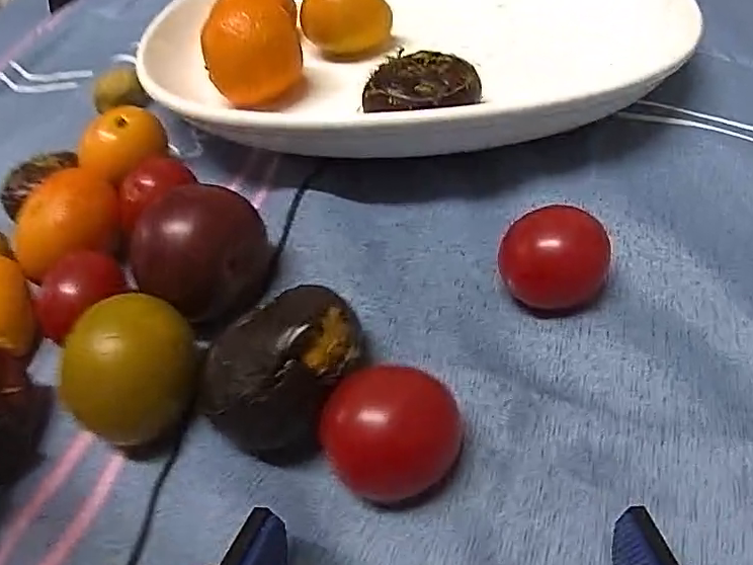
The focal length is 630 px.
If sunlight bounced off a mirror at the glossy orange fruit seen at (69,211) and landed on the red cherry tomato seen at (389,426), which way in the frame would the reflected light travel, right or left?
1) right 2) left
1
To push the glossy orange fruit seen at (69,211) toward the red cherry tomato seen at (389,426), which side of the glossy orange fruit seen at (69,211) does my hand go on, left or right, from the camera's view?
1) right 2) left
2
